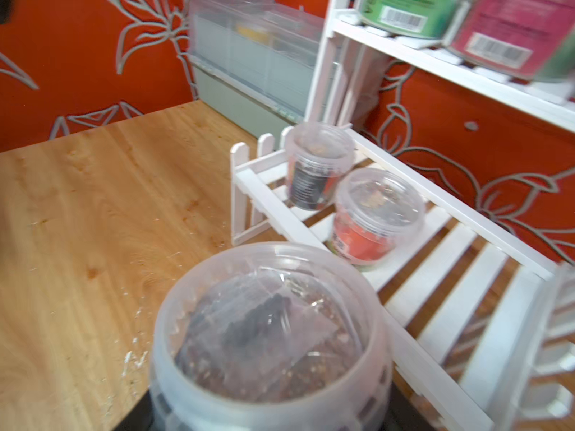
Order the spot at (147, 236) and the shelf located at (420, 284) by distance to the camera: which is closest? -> the shelf located at (420, 284)
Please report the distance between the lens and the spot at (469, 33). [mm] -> about 172 millimetres
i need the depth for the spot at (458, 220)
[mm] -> about 308 millimetres
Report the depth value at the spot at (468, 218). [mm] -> about 292 millimetres
